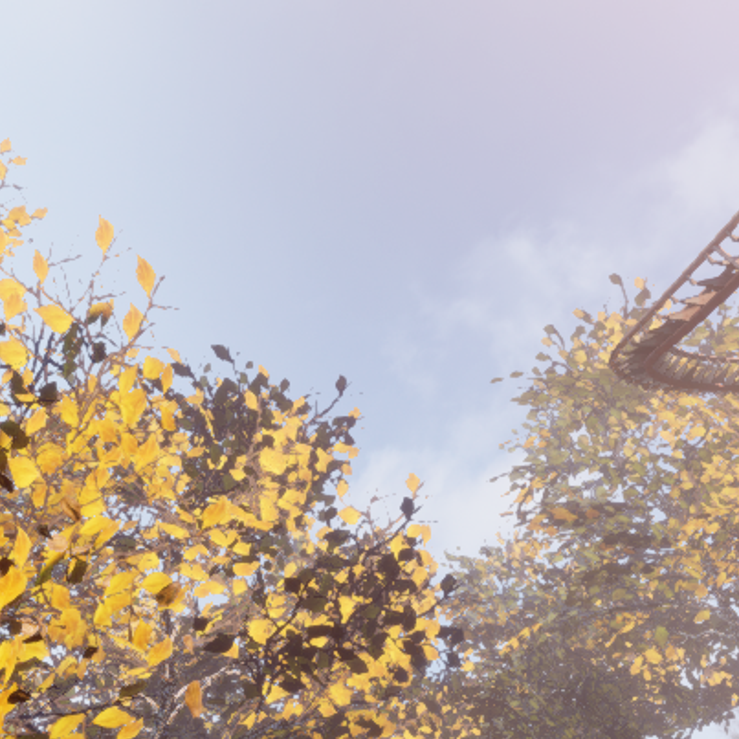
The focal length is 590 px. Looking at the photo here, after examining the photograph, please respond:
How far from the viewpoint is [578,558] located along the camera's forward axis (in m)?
40.7

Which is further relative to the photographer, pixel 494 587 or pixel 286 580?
pixel 494 587

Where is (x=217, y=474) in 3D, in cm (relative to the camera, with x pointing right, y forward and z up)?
(-692, 2765, -499)

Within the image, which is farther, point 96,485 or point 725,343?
point 725,343

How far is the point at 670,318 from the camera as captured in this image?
18.9m

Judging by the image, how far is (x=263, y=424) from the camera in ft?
93.5

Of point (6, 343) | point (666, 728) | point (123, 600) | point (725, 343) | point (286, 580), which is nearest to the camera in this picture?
point (123, 600)

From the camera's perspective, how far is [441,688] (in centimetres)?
4464

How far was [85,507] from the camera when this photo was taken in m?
9.75

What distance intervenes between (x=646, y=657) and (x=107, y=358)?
157 feet

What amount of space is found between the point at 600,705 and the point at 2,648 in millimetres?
40994

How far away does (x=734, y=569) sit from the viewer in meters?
34.8

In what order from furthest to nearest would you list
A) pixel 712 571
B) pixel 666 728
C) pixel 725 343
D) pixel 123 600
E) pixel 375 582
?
pixel 666 728
pixel 712 571
pixel 725 343
pixel 375 582
pixel 123 600

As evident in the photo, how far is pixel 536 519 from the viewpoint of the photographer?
36.4 m

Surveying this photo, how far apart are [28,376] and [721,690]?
55.5 m

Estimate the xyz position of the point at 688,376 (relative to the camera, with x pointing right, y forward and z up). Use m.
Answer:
(15.14, 26.51, -0.42)

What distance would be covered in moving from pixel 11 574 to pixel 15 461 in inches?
102

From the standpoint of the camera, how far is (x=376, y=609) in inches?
913

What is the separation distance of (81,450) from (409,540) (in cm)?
1733

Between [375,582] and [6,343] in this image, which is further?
[375,582]

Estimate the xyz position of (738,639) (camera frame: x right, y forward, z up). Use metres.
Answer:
(25.46, 36.79, -18.64)

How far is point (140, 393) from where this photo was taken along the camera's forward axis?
9330 millimetres

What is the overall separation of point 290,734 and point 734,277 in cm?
2482
